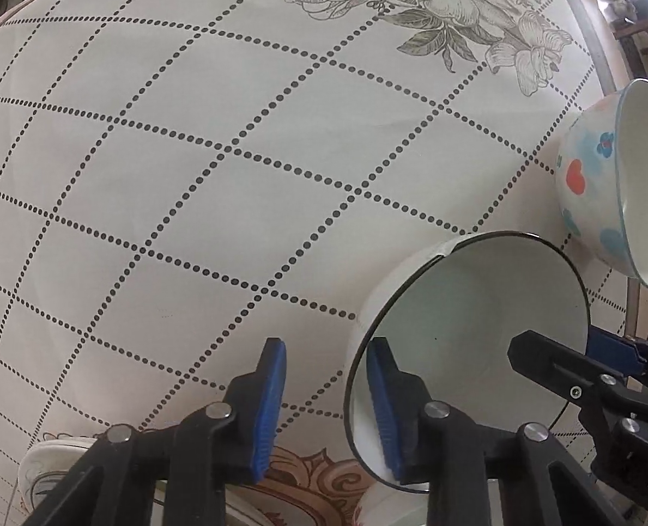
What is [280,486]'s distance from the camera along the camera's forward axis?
17.3cm

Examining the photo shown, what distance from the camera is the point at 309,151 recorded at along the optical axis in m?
0.145

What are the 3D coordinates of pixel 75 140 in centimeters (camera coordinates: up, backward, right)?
(6.3, -12.9, -12.9)

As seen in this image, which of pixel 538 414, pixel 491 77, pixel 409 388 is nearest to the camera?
pixel 409 388

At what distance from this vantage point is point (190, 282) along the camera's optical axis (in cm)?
14.8

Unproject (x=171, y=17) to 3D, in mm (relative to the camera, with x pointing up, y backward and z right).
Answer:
(126, -124, -78)

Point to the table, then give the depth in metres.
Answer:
[158, 134], 0.135 metres

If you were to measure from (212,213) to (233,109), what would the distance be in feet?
0.162

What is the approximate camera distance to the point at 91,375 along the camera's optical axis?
149 mm

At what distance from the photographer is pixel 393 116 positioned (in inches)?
5.76

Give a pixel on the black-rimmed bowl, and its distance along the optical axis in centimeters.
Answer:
[469, 325], 16.3 centimeters

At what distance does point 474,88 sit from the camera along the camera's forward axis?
14.8 centimetres

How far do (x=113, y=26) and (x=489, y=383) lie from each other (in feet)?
0.939

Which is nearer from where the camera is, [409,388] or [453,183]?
[409,388]

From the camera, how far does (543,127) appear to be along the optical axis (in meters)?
0.155

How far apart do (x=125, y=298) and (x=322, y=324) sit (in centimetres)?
10.0

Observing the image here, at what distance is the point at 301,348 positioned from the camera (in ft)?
0.522

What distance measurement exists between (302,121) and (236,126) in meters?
0.030

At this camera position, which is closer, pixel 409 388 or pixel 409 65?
pixel 409 388
